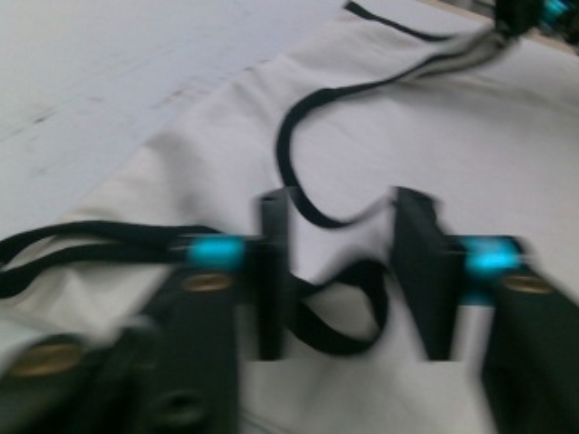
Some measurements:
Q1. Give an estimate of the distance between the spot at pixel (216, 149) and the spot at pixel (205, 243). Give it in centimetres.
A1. 13.3 cm

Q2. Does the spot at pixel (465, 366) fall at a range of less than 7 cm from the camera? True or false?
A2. False

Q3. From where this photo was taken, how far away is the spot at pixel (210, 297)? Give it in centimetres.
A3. 6.9 cm

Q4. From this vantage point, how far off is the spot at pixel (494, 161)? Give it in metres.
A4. 0.244 m

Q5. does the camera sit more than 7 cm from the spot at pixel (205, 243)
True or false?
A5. True

